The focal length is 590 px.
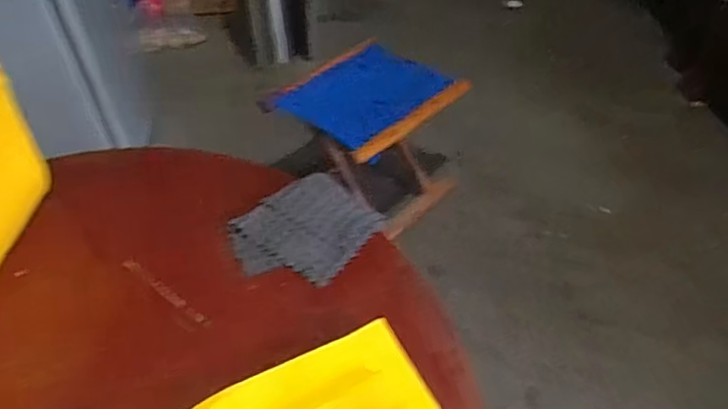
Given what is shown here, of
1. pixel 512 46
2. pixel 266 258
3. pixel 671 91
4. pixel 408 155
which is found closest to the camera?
pixel 266 258

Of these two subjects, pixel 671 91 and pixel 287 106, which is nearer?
pixel 287 106

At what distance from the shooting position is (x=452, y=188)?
52.89 inches

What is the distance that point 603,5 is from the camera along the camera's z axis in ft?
6.601

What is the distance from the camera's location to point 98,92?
4.271 feet

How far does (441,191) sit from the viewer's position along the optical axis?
4.419 feet

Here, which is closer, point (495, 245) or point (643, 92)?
point (495, 245)

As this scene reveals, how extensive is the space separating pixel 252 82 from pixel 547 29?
41.26 inches

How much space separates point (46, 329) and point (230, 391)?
19.8 cm

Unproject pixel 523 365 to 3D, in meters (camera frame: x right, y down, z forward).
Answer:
(0.284, 0.287, 1.048)

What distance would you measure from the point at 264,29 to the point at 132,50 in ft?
1.511

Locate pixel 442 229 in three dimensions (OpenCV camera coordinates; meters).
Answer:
(0.160, 0.051, 1.202)

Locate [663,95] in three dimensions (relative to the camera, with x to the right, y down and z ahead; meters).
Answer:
(0.830, -0.303, 1.630)

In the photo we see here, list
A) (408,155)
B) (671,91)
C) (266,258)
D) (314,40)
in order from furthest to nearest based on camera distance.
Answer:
(314,40) > (671,91) > (408,155) > (266,258)

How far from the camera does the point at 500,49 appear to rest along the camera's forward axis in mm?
2108

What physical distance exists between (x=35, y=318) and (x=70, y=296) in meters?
0.035

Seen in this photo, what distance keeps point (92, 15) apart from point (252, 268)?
0.924 meters

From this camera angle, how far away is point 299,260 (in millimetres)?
587

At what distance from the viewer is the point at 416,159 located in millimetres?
1391

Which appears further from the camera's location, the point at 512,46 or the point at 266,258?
the point at 512,46

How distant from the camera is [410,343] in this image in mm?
527

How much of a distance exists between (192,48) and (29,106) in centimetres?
70.1

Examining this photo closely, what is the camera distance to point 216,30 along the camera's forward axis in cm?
188.4
